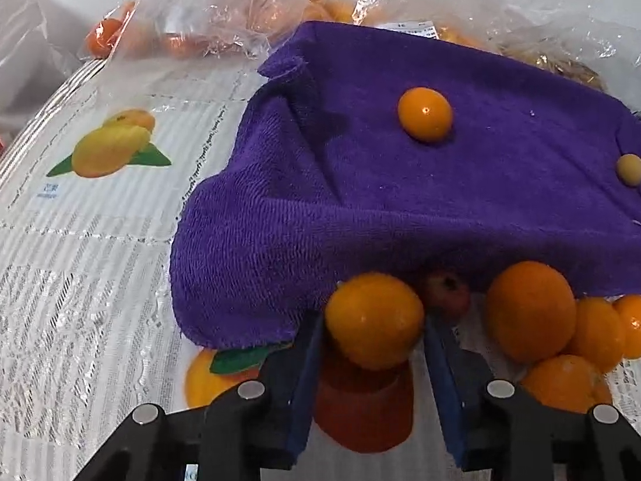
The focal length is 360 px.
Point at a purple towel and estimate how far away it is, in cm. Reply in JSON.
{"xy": [326, 193], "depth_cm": 15.7}
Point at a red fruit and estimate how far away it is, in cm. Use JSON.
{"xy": [443, 290], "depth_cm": 13.1}
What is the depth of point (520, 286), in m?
0.123
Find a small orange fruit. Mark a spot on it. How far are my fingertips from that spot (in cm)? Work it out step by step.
Where the fingertips would meet: pixel (373, 324), depth: about 13.1 cm
Small orange fruit: pixel (426, 116), depth: about 19.6 cm
Forward = object depth - fingertip depth = 19.6 - 13.1 = 6.5 cm
Right of the fingertips: about 3.0 cm
Down from the fingertips: about -10.0 cm
Straight-line distance = sqrt(forward^2 + right^2 + down^2) = sqrt(6.5^2 + 3.0^2 + (-10.0)^2) = 12.3 cm
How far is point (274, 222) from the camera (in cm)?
11.1
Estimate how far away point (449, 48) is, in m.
0.266
